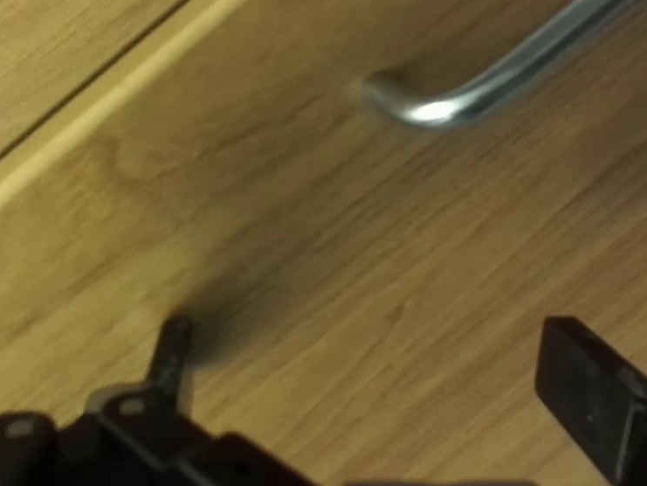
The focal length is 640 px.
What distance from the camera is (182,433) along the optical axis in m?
0.102

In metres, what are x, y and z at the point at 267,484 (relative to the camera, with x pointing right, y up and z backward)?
(-0.008, -0.033, -0.087)

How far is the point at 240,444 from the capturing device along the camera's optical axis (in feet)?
0.312

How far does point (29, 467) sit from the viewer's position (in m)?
0.092

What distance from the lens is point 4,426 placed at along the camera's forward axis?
100 millimetres

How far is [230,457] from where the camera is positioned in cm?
9.2

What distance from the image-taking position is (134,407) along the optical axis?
0.360 feet

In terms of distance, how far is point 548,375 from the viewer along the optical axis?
161 mm

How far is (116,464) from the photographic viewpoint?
0.108 metres
